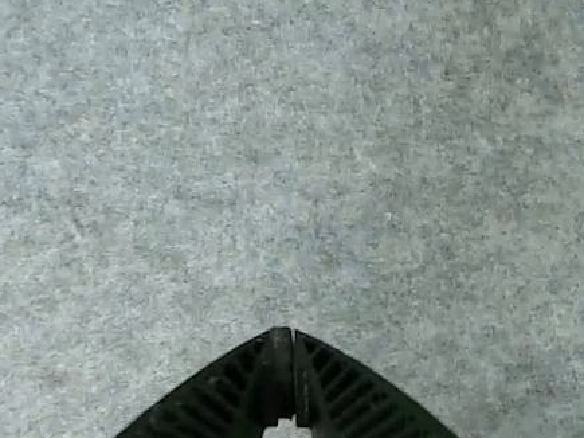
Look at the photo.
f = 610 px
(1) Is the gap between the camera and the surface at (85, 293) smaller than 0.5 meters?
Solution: Yes
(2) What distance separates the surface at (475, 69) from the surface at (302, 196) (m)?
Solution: It's about 0.096 meters.
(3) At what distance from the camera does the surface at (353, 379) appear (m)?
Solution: Somewhere near 0.116 meters.
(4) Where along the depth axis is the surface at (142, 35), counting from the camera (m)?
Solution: Somewhere near 0.268 meters.
